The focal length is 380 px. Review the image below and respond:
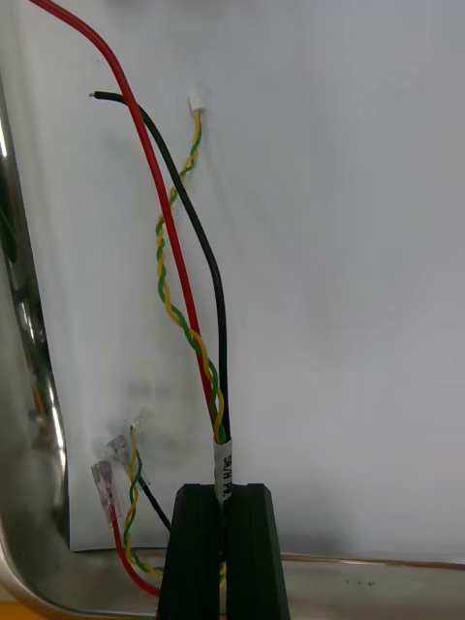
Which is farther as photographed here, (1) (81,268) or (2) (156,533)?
(2) (156,533)

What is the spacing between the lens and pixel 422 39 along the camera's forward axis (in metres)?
0.106

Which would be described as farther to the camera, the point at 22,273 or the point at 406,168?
the point at 22,273

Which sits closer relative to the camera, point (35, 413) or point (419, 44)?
point (419, 44)

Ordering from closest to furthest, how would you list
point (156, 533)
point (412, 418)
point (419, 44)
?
point (419, 44) < point (412, 418) < point (156, 533)

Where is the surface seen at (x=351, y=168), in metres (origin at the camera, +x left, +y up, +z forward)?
(-0.039, 0.044, 0.117)

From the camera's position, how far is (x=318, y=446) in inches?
5.61

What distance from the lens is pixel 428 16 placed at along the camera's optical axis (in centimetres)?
10.5

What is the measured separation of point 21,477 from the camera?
0.142 m

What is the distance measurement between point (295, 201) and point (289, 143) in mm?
18

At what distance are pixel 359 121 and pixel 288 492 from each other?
134 millimetres

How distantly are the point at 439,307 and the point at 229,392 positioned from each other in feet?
0.255

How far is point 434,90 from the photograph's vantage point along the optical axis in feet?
0.358

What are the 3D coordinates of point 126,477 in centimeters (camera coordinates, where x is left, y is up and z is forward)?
(4.0, -6.9, 15.6)

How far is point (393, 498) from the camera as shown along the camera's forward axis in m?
0.144

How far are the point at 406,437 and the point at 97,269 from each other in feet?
0.415

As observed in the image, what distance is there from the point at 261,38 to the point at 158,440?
141 mm

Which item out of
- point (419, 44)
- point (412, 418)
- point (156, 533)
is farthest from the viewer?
point (156, 533)

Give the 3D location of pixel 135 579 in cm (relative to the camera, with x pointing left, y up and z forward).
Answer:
(3.5, -10.7, 15.0)

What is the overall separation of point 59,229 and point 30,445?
82 millimetres

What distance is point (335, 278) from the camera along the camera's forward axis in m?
0.126

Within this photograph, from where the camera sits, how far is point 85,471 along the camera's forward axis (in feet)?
0.520

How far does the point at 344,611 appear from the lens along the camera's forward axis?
0.132 m
